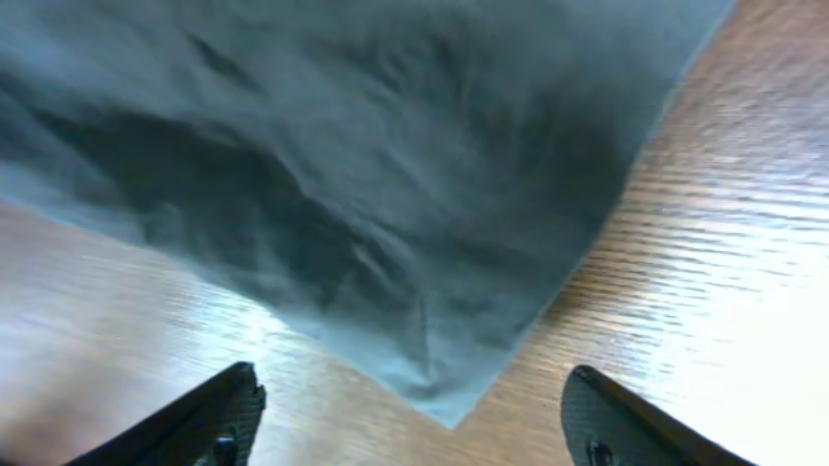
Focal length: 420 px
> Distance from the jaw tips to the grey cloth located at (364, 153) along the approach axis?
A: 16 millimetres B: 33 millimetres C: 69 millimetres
B
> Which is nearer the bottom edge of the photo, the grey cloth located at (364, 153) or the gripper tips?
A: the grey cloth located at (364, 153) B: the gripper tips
B
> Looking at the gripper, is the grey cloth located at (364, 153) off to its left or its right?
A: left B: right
A
